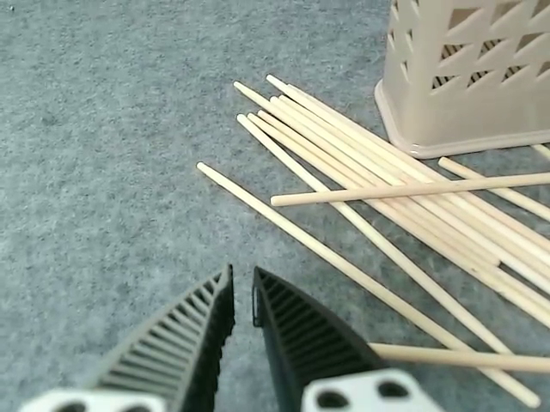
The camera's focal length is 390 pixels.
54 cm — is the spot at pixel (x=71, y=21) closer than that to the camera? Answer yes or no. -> Yes
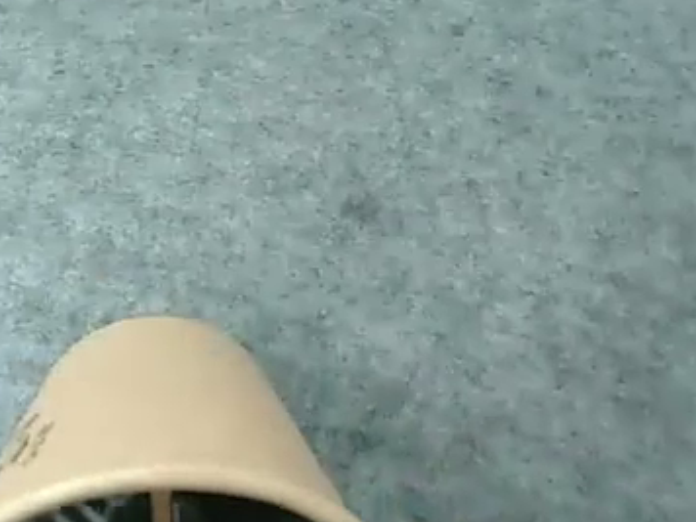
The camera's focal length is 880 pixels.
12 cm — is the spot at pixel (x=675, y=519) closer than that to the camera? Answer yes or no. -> No
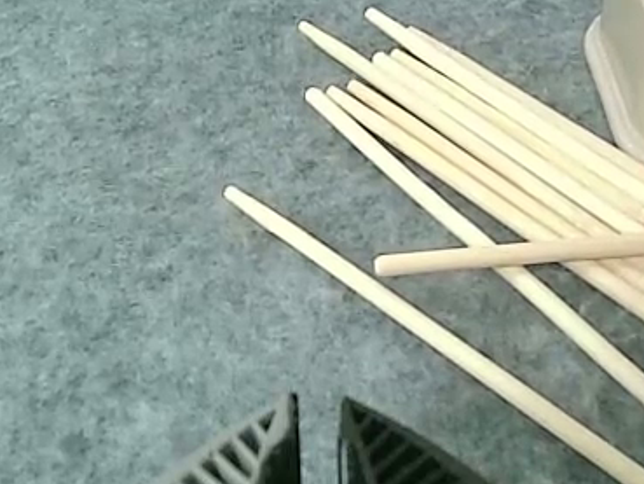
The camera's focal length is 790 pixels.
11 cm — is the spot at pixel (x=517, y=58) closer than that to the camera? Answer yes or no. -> No
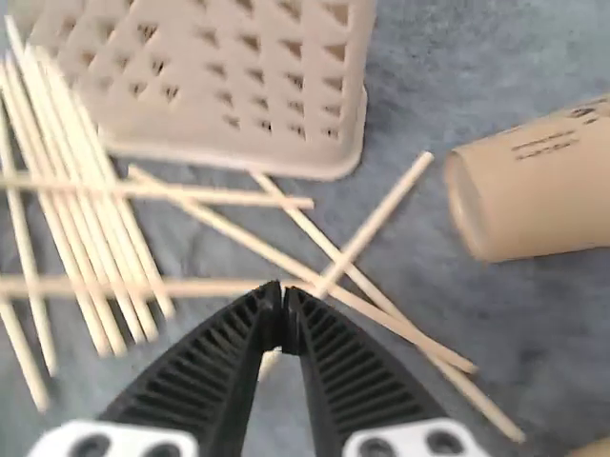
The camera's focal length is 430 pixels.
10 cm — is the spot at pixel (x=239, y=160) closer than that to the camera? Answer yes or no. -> No
